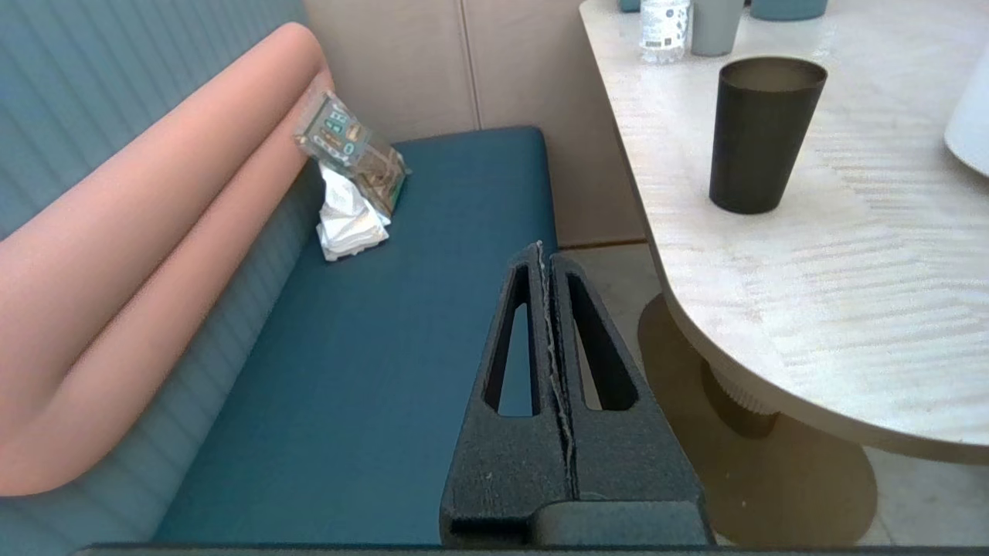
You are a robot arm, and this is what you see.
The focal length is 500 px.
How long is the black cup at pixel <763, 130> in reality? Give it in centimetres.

approximately 13.3cm

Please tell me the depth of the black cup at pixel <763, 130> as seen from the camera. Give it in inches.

approximately 15.7in

